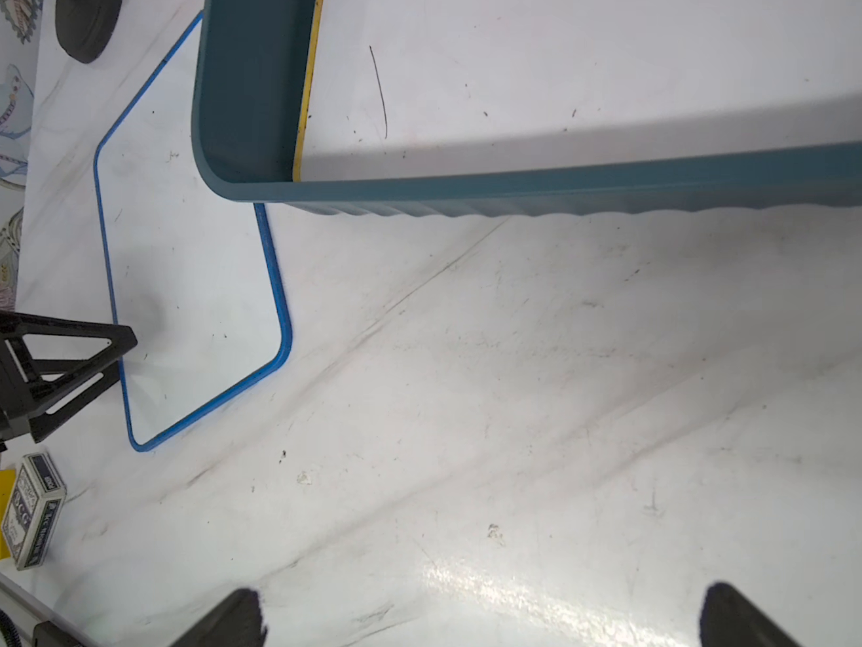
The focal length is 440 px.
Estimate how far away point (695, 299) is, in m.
0.19
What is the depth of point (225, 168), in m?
0.26
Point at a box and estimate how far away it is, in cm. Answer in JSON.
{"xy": [37, 499], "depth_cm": 44.0}
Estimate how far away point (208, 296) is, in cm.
35.1
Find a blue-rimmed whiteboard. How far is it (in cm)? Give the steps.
Pixel: (190, 250)
Edge pixels: (166, 57), (213, 408)
Span in the image = √((213 - 166)² + (408 - 57)²) = 354 px
True span ≈ 31.8 cm
Depth = focal length · true span / span in the image = 440 · 31.8 / 354 = 39.5 cm
